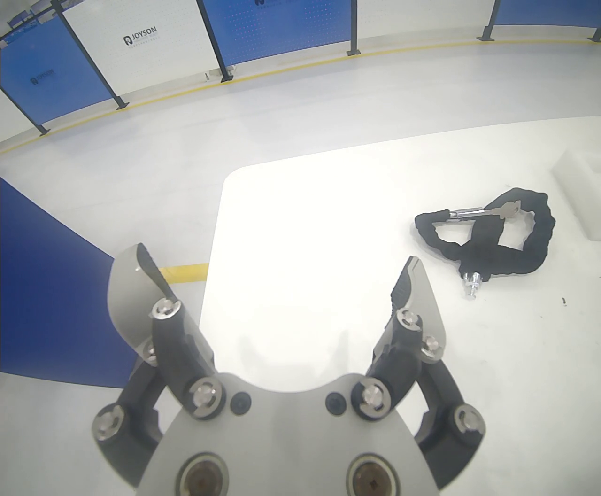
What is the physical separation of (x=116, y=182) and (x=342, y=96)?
2114 millimetres

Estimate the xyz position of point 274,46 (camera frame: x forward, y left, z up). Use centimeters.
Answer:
(245.7, 19.5, 231.1)

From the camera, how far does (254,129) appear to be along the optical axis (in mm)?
1904

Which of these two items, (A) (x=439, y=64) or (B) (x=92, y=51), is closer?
(A) (x=439, y=64)

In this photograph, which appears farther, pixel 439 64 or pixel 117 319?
pixel 439 64

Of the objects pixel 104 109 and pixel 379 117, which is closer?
pixel 379 117

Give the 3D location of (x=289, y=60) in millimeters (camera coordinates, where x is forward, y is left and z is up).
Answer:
(2598, 24, 2254)

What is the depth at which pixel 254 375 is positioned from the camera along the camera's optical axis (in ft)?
0.913

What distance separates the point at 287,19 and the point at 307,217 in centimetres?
299.2

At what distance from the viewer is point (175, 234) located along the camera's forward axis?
1.388 m

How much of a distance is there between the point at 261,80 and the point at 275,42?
1.478ft

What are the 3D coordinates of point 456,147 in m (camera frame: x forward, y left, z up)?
(0.440, -0.334, 0.208)

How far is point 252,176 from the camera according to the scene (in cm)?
49.5

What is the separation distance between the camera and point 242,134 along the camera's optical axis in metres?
1.895

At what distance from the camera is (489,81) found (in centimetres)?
177.9

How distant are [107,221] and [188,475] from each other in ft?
6.703

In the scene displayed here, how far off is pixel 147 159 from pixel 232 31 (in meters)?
1.724

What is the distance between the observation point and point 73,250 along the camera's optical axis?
0.659 metres

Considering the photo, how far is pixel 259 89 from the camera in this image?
234.6 centimetres

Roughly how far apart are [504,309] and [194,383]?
35.6cm

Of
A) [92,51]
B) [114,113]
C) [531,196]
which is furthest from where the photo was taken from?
[114,113]

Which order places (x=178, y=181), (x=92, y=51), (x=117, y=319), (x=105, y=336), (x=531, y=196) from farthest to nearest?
(x=92, y=51), (x=178, y=181), (x=105, y=336), (x=531, y=196), (x=117, y=319)

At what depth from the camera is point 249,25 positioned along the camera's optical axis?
2251 mm
